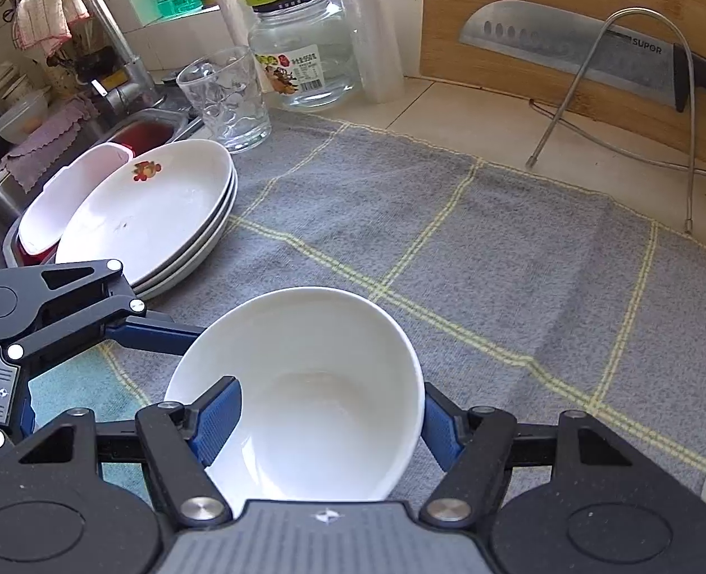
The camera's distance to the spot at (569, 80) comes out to two hundred fifty-one millimetres.
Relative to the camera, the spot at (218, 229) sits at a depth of two hundred eighty-eight millimetres.
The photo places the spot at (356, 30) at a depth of three hundred fifty-seven millimetres.
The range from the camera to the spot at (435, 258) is two hundred seventy-two millimetres.
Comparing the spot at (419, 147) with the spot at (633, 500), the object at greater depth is the spot at (419, 147).
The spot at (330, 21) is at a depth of three hundred sixty-three millimetres.
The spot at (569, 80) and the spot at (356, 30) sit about two hundred thirteen millimetres from each other.
